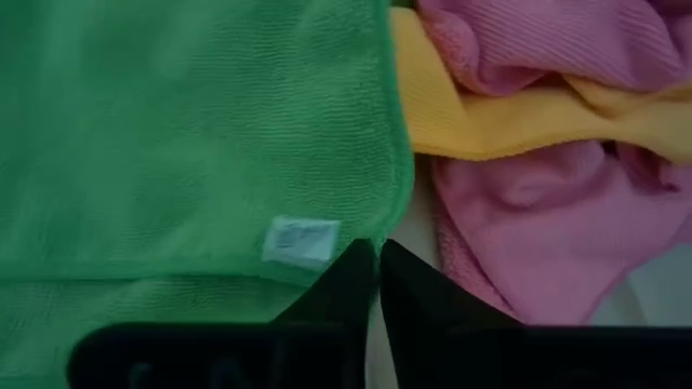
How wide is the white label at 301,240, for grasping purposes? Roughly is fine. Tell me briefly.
Just about 16 mm.

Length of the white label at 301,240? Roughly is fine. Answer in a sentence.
I'd put the white label at 301,240 at 23 mm.

